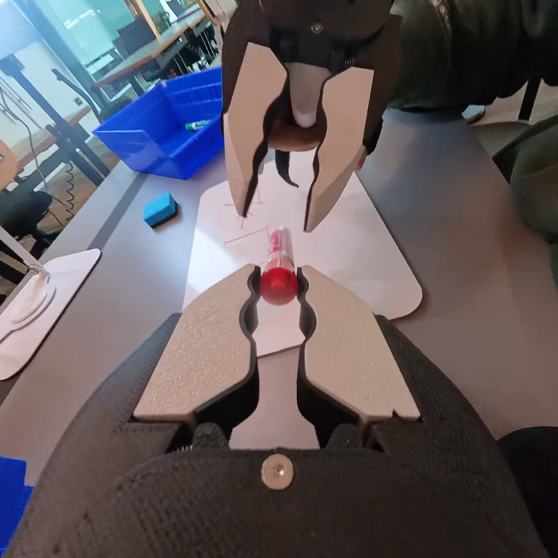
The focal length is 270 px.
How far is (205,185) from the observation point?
0.47m

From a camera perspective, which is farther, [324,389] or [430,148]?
[430,148]

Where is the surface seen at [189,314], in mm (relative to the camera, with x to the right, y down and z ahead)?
(-31, 13, 94)

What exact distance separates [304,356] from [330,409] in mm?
16

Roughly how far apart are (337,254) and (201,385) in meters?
0.22

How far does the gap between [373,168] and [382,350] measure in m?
0.30

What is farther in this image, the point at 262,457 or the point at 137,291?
the point at 137,291

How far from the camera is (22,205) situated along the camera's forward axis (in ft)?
6.48

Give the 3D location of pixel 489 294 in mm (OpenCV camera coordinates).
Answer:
(151, 12, 192)

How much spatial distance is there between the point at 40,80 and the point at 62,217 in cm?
330.2

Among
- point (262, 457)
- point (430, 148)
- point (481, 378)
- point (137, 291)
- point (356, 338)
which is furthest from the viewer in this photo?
point (137, 291)

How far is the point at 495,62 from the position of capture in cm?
27.6

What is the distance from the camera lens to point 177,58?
11.286 ft

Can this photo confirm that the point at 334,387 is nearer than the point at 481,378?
Yes

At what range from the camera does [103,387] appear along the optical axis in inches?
2.70

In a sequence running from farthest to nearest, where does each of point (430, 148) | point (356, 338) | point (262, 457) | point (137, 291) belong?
1. point (137, 291)
2. point (430, 148)
3. point (356, 338)
4. point (262, 457)

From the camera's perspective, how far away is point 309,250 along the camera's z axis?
28.3cm

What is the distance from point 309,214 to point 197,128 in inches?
24.62

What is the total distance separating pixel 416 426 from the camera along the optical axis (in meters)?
0.06

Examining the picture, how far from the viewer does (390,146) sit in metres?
0.34

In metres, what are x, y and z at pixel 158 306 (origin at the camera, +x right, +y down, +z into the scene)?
(-0.143, 0.034, 0.321)

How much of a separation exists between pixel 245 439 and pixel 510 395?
0.17m

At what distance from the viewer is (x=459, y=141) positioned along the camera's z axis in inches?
11.90
